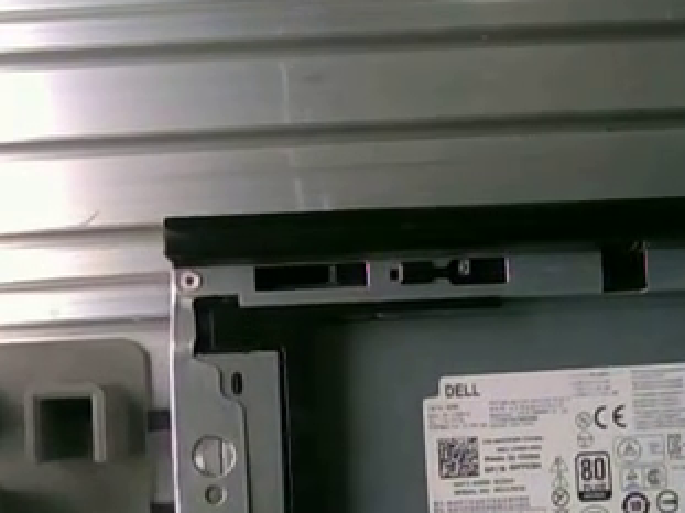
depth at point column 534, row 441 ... 8.5 in
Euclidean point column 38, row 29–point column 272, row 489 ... 10.5 in
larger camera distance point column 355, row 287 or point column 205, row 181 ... point column 205, row 181
